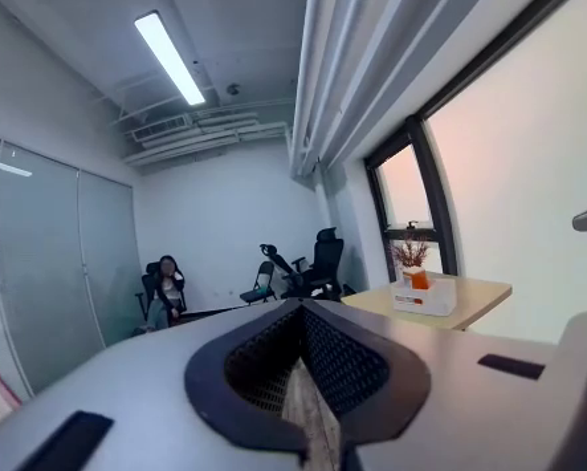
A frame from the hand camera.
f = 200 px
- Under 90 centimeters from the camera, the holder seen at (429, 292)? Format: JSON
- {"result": true}
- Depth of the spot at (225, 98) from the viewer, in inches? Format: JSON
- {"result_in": 96.0}
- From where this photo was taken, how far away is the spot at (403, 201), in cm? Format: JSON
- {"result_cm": 175.1}
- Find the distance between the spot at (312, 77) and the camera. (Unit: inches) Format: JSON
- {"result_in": 35.9}
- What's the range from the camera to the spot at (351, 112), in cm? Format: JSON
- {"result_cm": 144.0}
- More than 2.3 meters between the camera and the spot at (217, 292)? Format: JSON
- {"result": true}
